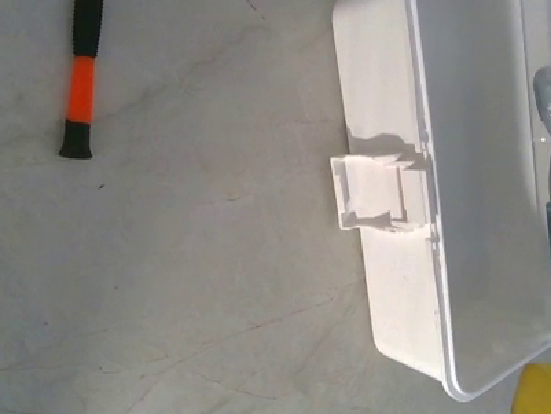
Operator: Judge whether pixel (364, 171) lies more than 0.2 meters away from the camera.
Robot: yes
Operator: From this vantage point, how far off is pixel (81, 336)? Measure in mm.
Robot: ~270 millimeters
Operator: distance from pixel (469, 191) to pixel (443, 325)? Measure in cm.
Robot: ~15.1 centimeters
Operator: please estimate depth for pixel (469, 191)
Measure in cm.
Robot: ~43.4 centimeters
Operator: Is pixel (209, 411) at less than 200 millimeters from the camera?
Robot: no
